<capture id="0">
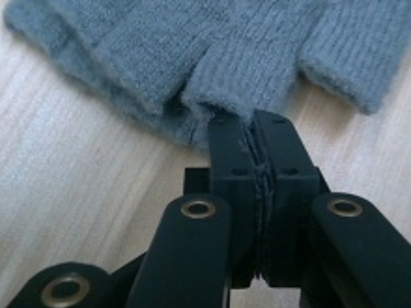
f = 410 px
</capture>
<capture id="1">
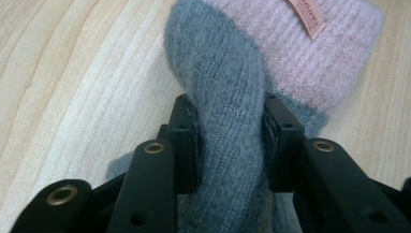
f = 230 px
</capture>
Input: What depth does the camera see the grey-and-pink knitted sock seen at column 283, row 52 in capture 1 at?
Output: About 10.3 cm.
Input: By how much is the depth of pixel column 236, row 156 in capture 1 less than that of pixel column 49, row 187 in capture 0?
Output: 3.4 cm.
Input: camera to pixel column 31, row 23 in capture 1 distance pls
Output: About 13.5 cm.
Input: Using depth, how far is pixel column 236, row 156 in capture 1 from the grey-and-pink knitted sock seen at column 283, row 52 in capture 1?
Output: About 5.3 cm.
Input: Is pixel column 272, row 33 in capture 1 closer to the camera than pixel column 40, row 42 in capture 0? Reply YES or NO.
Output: YES.
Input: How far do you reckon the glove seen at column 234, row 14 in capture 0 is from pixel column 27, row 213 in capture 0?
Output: About 8.2 cm.
